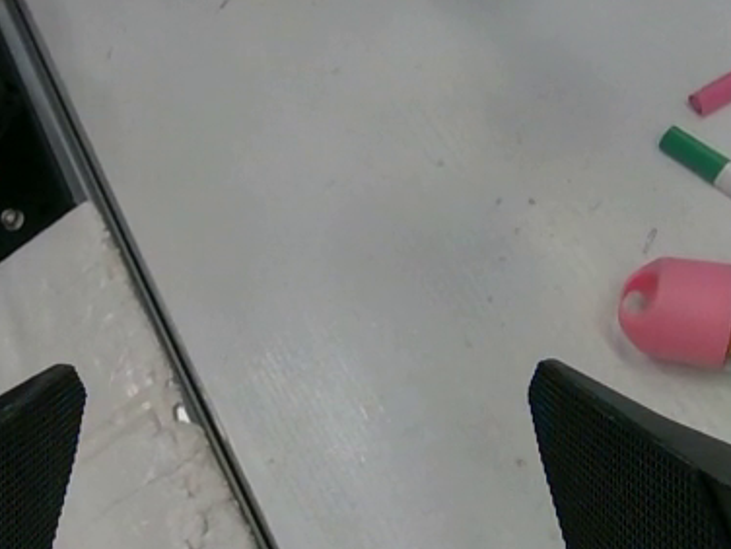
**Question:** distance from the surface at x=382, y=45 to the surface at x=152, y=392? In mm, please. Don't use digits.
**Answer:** Two hundred twenty-four millimetres

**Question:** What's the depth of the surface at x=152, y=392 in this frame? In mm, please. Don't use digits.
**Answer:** Three hundred eighty-four millimetres

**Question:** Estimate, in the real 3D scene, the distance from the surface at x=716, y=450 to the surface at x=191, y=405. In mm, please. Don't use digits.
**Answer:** Three hundred twelve millimetres

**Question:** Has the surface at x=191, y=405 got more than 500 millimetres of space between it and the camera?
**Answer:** Nope

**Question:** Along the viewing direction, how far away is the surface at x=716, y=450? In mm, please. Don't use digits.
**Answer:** One hundred millimetres

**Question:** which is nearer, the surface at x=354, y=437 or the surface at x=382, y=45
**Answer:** The surface at x=354, y=437

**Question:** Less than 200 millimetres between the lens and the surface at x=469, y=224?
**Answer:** Nope

